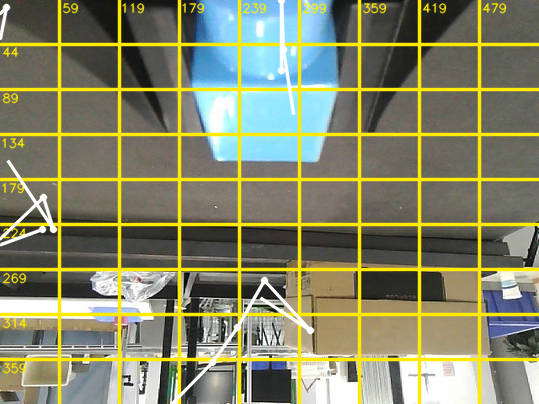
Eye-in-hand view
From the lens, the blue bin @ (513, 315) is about 165.2 cm away.
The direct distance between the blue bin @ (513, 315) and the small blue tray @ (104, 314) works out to 178.2 cm.
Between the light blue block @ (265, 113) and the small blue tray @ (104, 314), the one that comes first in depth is the light blue block.
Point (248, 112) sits 9.4 cm from the camera.
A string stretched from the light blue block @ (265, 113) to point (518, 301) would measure 191.0 cm.
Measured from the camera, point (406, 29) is 7.7 cm away.
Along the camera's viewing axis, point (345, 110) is 10.0 cm out.
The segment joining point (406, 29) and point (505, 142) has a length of 69.9 cm.
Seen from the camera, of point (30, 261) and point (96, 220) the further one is point (30, 261).
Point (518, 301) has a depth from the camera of 168.4 cm.
